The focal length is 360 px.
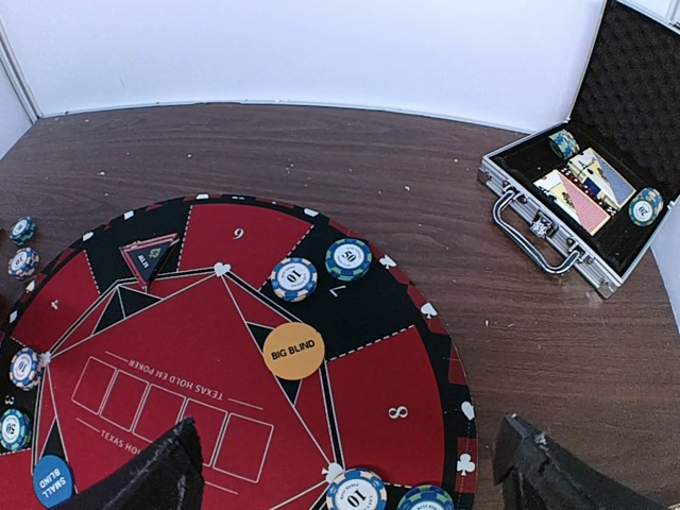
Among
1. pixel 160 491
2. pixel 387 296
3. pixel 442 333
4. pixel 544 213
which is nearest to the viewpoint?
pixel 160 491

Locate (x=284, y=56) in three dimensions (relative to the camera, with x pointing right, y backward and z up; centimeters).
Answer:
(-8.9, -46.8, 28.4)

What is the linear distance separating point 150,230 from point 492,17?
489mm

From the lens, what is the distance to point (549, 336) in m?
0.282

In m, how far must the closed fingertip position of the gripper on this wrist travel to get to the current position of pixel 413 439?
0.169

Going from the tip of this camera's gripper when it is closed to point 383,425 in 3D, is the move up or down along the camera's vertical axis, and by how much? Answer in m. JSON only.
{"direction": "down", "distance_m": 0.071}

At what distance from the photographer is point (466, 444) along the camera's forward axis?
228 millimetres

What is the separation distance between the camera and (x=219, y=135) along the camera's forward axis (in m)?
0.456

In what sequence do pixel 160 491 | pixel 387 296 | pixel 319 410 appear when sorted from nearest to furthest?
pixel 160 491 → pixel 319 410 → pixel 387 296

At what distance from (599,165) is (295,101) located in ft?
1.464

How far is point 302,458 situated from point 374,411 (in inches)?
2.48

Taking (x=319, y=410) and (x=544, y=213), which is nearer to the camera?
(x=319, y=410)

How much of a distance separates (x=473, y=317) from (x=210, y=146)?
1.245ft

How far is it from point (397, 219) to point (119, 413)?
12.49 inches

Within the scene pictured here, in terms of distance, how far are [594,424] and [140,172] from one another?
57.1cm

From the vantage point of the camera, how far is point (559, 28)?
1.161 ft

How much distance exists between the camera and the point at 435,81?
1.518 ft

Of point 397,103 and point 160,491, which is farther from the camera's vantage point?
point 397,103

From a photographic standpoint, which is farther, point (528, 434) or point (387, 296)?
point (387, 296)

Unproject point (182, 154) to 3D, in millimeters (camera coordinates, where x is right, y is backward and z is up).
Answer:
(-216, -434, 129)

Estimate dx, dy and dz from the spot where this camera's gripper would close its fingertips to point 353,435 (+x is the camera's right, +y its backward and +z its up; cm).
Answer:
(0.4, -14.4, -7.7)

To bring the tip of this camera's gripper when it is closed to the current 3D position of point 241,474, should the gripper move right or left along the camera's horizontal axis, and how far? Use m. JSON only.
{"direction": "left", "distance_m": 0.075}

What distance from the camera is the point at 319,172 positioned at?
1.333 feet

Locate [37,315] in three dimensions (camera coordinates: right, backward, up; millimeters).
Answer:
(-328, -283, -67)

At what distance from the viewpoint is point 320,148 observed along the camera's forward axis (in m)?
0.435

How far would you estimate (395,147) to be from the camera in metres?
0.437

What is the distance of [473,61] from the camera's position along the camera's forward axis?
0.425 meters
